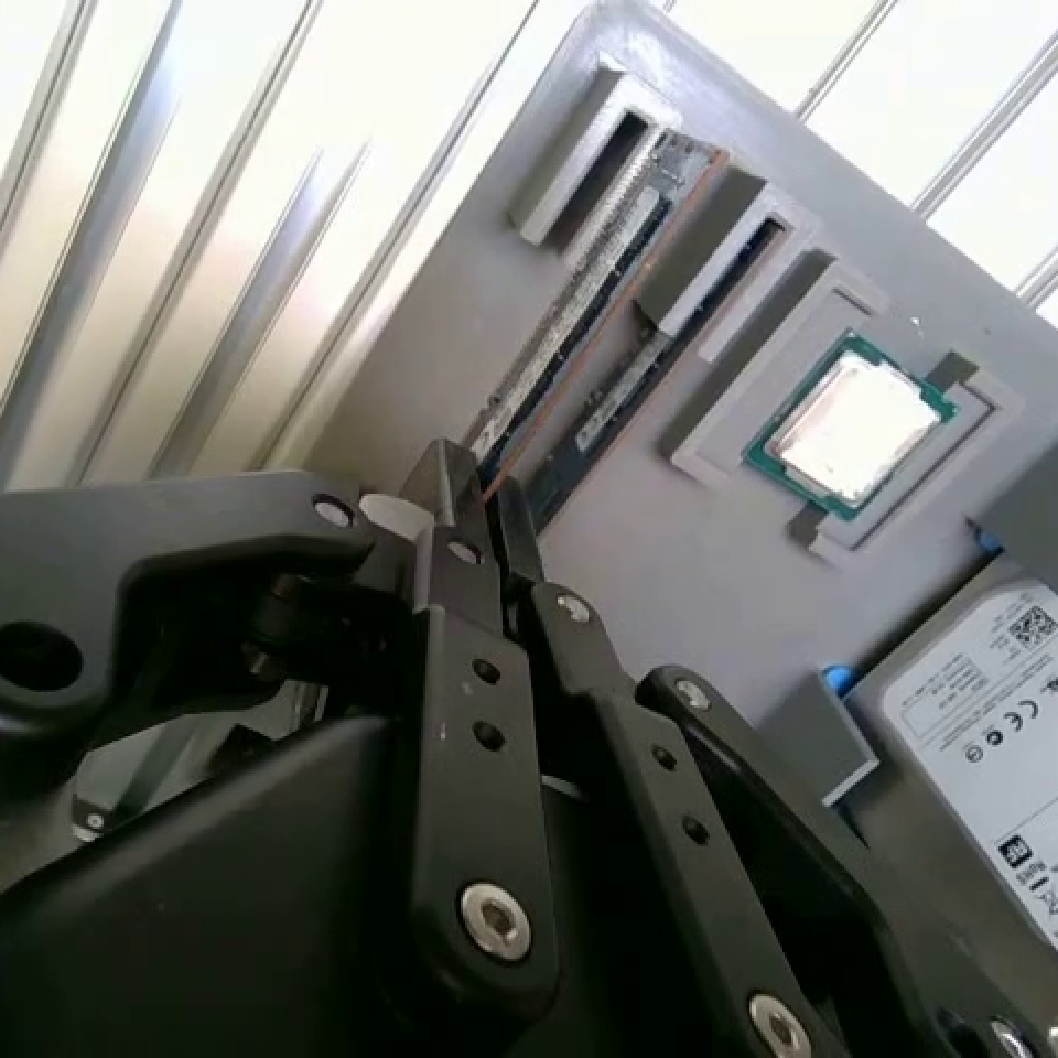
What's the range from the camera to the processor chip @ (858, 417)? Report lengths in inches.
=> 8.1 inches
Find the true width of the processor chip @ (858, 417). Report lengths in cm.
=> 3.6 centimeters
